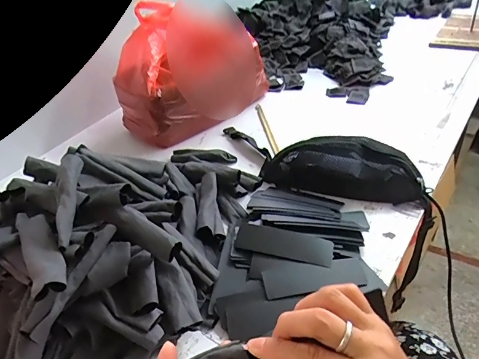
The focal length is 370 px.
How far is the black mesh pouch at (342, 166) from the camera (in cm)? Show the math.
Edges: (262, 166), (425, 188)
Actual size ≈ 30.6 cm
Apparent size = sqrt((425 - 262)^2 + (188 - 166)^2) = 164 px
Distance from the camera = focal length * actual size / apparent size = 370 * 30.6 / 164 = 69.0 cm
